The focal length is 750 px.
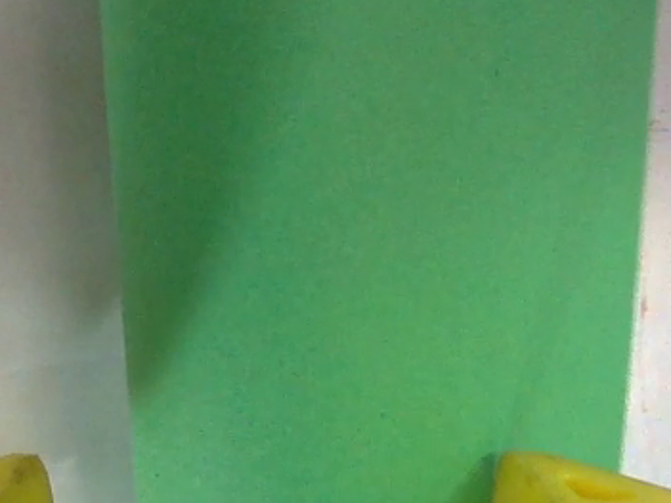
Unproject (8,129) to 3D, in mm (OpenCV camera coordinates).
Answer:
(-40, -15, 88)

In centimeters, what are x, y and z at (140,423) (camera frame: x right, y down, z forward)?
(-2.7, 2.4, 10.2)

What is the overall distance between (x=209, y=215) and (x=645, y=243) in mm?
99

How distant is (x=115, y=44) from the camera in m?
0.09

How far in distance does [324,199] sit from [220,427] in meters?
0.03

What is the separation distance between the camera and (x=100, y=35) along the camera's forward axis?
0.09 meters

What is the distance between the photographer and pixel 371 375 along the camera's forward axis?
0.10 meters

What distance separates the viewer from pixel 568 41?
121 millimetres

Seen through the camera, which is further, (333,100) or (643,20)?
(643,20)

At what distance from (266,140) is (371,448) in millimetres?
43

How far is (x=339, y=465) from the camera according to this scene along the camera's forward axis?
10.1cm

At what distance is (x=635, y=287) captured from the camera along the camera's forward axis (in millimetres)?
154

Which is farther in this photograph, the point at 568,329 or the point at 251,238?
the point at 568,329

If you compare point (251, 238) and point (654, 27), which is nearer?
point (251, 238)

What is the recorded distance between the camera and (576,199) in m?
0.13

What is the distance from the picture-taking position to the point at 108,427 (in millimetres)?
103

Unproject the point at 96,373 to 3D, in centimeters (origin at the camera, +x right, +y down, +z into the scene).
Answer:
(-3.3, 1.7, 10.1)

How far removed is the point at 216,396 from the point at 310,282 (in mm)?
19

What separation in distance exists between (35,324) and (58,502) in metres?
0.03

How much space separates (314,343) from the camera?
0.321 feet
